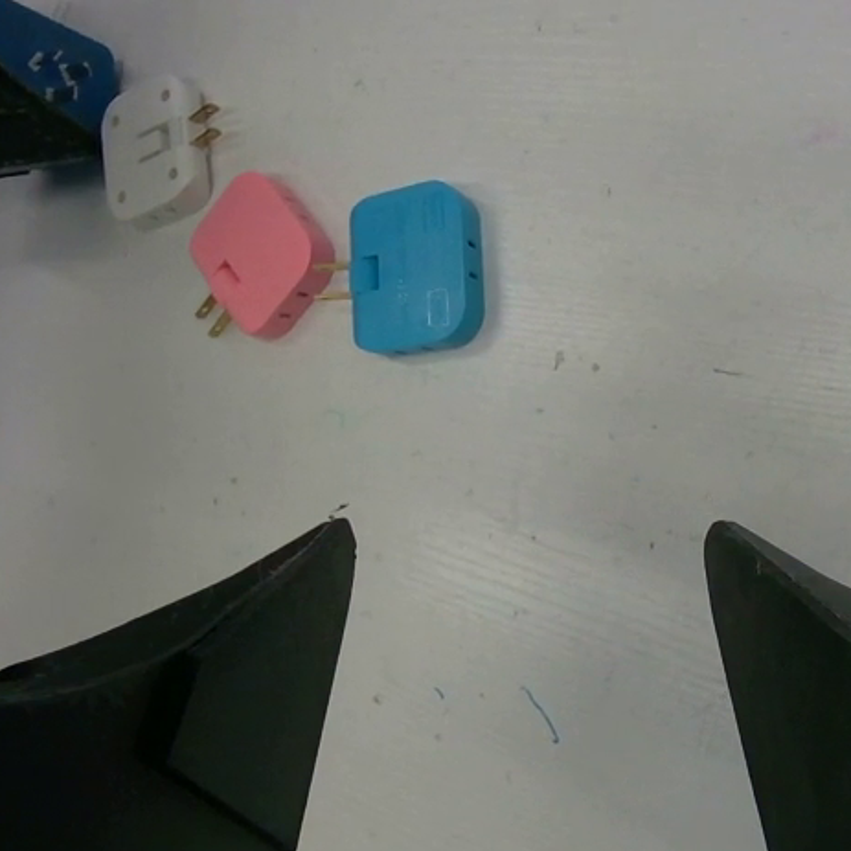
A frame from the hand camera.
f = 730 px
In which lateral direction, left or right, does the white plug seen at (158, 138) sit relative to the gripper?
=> left
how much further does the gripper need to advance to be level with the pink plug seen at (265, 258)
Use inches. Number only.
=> 7.2
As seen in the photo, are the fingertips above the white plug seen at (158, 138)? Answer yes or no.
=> No.
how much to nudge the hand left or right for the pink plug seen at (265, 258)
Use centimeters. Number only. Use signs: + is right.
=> -11.6
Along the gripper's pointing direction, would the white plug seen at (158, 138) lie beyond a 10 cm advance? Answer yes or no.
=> Yes.
